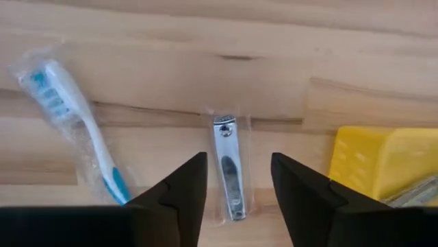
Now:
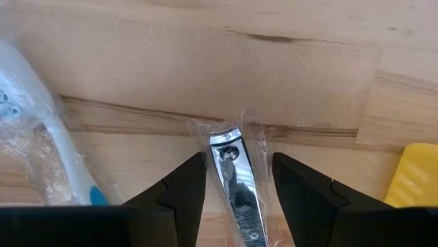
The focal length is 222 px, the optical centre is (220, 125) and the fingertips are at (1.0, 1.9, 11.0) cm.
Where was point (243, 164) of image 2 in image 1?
[233, 142]
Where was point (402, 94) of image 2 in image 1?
[330, 92]
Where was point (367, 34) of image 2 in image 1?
[301, 53]
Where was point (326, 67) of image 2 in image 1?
[276, 76]
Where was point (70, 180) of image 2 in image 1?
[99, 162]
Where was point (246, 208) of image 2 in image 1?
[232, 176]
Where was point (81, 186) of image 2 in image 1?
[106, 166]
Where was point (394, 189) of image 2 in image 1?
[335, 163]
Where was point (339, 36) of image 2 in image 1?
[282, 55]
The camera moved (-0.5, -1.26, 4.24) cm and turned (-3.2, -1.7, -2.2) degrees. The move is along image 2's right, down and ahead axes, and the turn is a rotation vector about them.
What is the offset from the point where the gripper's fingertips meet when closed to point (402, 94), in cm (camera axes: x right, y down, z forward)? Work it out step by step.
In image 1: (330, 92)
Lens distortion: small
Without the rotation = (330, 92) rotated by (3.2, 1.7, 2.2) degrees = (341, 83)
Disparity in x = 341 - 402 = -61 px
Pixels from centre = 341 - 220 = 121 px
Depth = (focal length × move right - pixels from centre × move ahead) / disparity = (222 × (-0.5) - 121 × 4.24) / (-61) = (-111 - 513.04) / (-61) = -624.04 / (-61) = 10.2 cm
Right of the camera = (x - centre x) × depth / focal length = (402 - 220) × 10.2 / 222 = 8.4 cm
Down from the camera = (y - centre y) × depth / focal length = (94 - 125) × 10.2 / 222 = -1.4 cm
From the fingertips = (right, down, depth) - fingertips = (8.4, -1.4, 10.2) - (1.0, 1.9, 11.0) = (7.4, -3.3, -0.8) cm
Between the fingers? no
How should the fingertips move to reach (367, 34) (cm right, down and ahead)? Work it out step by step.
In image 1: (301, 53)
Lens distortion: small
Without the rotation = (301, 53) rotated by (3.2, 1.7, 2.2) degrees = (313, 42)
Disparity in x = 313 - 367 = -54 px
Pixels from centre = 313 - 220 = 93 px
Depth = (focal length × move right - pixels from centre × move ahead) / disparity = (222 × (-0.5) - 93 × 4.24) / (-54) = (-111 - 394.32) / (-54) = -505.32 / (-54) = 9.4 cm
Right of the camera = (x - centre x) × depth / focal length = (367 - 220) × 9.4 / 222 = 6.2 cm
Down from the camera = (y - centre y) × depth / focal length = (34 - 125) × 9.4 / 222 = -3.9 cm
From the fingertips = (right, down, depth) - fingertips = (6.2, -3.9, 9.4) - (1.0, 1.9, 11.0) = (5.2, -5.8, -1.6) cm
Between the fingers? no
